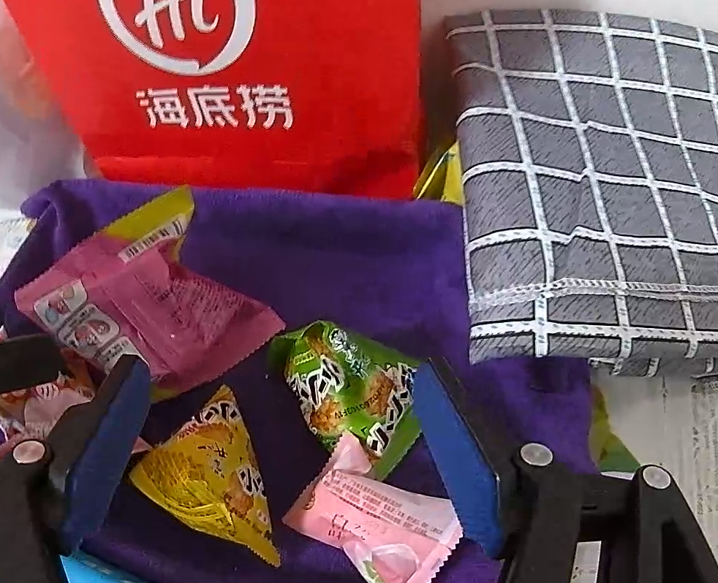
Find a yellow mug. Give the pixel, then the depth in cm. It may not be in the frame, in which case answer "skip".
skip
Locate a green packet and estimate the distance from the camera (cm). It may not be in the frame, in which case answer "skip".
x=346, y=391, 18 centimetres
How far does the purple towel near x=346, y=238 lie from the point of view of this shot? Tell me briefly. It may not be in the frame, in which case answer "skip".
Depth: 26 centimetres.
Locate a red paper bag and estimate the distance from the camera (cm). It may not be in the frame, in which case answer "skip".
x=229, y=4, 16 centimetres
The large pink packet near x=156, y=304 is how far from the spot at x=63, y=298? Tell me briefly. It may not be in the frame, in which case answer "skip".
Approximately 5 centimetres.
